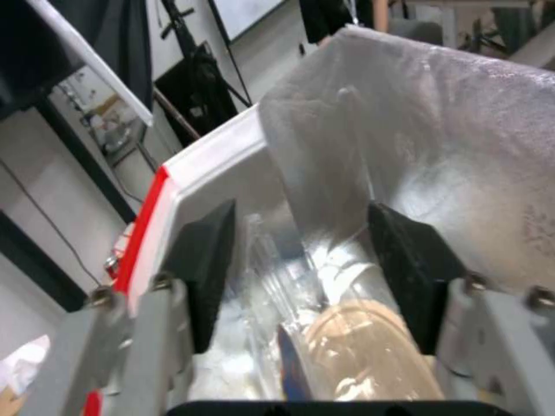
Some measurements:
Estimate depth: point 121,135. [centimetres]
about 160.5 cm
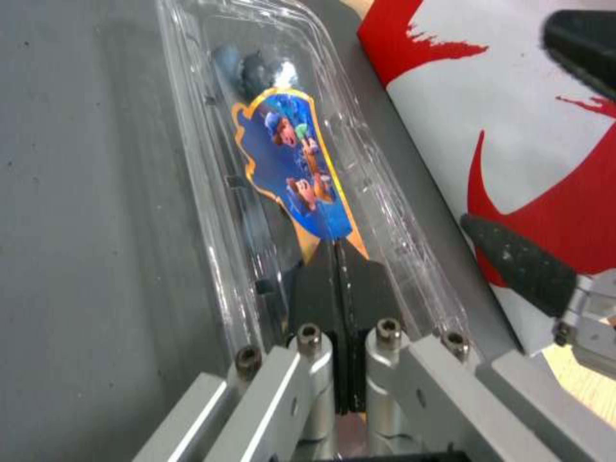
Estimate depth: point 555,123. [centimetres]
about 21.1 cm
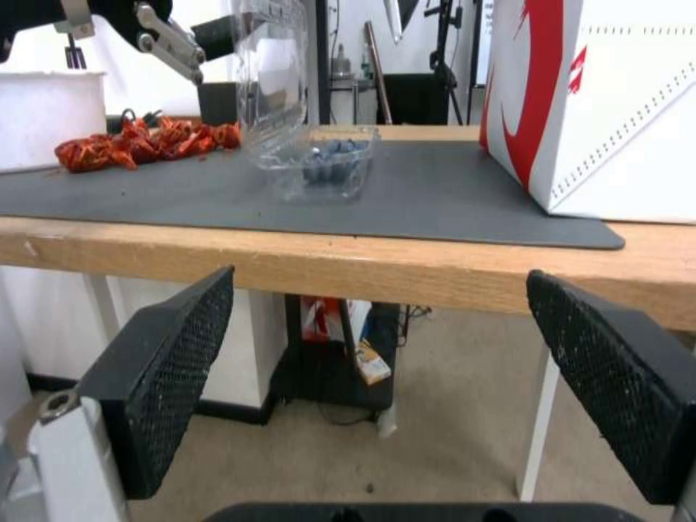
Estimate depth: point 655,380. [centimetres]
about 7.1 cm
